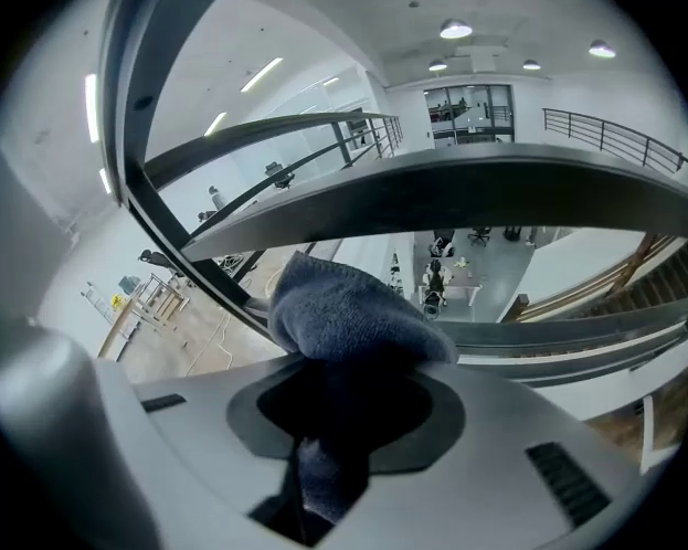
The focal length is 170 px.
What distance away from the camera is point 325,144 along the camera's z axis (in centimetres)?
401.0

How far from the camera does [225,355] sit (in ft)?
3.787

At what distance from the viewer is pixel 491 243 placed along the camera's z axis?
4085 millimetres

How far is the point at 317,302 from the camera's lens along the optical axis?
9.1 cm

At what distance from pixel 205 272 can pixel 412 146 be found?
8296 mm

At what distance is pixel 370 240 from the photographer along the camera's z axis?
1275 millimetres

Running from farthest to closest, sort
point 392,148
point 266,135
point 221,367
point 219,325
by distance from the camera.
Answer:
point 392,148
point 219,325
point 221,367
point 266,135

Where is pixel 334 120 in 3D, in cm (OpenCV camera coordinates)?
(-7.3, -113.3, 96.0)

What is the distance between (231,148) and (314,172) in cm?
521.1

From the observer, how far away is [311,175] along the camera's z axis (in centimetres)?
484.9

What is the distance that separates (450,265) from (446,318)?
3.898 ft

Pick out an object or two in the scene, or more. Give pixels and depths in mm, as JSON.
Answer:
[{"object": "blue-grey cloth", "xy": [350, 315], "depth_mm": 86}]

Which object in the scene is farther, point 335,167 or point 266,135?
point 335,167

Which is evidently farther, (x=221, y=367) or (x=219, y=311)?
(x=219, y=311)

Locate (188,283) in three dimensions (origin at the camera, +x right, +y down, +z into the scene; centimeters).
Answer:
(-315.6, 19.5, 267.4)

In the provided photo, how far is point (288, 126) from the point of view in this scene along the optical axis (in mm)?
605

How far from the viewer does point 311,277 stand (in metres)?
0.099

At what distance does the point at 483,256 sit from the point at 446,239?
56.29 inches
